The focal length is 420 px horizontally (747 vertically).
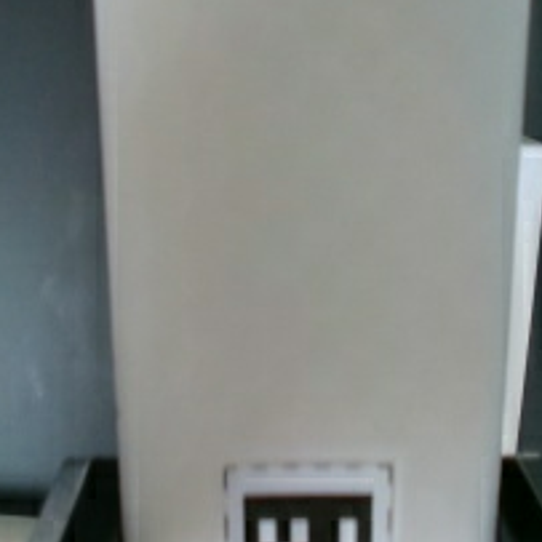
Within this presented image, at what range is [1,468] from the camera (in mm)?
280

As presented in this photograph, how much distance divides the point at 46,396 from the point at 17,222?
0.06 metres

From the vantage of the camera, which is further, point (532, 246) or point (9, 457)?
point (9, 457)

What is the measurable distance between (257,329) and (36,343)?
248mm

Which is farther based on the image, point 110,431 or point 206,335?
point 110,431

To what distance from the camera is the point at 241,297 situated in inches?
2.50

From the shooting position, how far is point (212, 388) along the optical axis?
6.5cm

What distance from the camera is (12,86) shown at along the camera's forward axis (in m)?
0.24

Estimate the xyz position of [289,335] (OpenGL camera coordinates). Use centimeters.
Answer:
(0.3, -0.5, -6.4)

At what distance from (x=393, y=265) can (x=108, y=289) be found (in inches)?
9.01

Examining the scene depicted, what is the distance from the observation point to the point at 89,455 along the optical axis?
0.908 feet

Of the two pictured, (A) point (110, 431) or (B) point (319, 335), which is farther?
(A) point (110, 431)

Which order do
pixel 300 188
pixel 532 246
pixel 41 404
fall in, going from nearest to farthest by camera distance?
pixel 300 188
pixel 532 246
pixel 41 404

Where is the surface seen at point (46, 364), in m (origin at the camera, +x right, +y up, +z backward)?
(-0.141, -0.033, -0.267)

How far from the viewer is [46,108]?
9.49 inches

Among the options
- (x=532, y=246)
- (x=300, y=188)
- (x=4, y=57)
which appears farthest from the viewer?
(x=4, y=57)

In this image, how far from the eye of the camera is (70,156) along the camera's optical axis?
0.804 feet

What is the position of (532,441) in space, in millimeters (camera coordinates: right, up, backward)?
(165, -61, -268)

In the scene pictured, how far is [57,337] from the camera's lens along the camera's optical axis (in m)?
0.26

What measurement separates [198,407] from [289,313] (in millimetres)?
16

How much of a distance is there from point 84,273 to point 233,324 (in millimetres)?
221

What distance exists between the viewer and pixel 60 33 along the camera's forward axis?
9.22 inches
